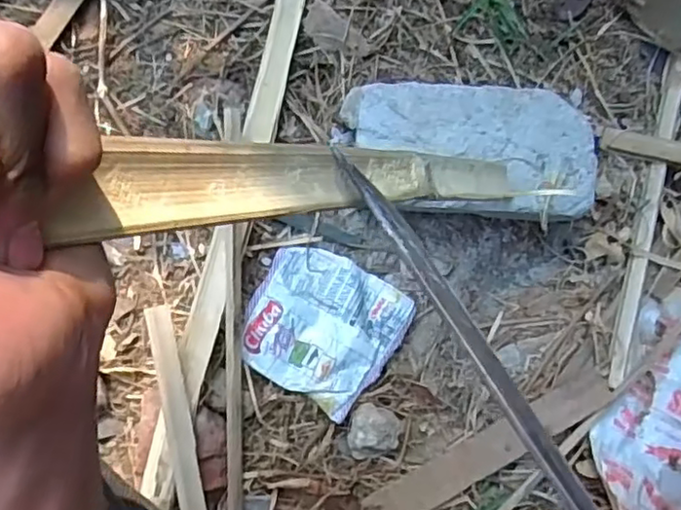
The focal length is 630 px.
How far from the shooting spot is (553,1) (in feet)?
1.936

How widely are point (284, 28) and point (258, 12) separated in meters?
0.037

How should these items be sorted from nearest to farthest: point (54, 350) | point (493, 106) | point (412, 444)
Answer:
1. point (54, 350)
2. point (493, 106)
3. point (412, 444)

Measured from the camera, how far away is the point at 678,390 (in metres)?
0.553

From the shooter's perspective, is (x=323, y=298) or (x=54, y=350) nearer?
(x=54, y=350)

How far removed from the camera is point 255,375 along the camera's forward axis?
53.8 cm

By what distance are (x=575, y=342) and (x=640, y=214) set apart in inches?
5.14

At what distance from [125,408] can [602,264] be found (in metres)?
0.443

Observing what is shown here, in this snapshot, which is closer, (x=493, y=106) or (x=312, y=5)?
(x=493, y=106)

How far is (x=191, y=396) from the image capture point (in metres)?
0.500

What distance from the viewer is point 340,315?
545 mm

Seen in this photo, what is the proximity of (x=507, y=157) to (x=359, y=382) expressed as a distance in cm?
22.4

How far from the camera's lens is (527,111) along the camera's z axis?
0.503 metres

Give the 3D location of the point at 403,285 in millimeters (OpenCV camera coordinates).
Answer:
(57, 28, 570)

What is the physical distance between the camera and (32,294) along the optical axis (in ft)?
0.458

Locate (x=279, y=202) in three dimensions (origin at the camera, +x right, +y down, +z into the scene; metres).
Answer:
(-0.024, -0.020, 0.248)

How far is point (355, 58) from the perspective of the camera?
57.0 centimetres

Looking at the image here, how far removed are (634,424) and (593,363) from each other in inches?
2.66

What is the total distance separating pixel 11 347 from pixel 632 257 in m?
0.545

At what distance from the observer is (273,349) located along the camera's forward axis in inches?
21.11

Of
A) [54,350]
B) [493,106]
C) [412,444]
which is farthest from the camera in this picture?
[412,444]

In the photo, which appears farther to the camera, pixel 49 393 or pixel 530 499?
pixel 530 499

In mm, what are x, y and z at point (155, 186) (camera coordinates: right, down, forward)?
(-57, -21, 196)
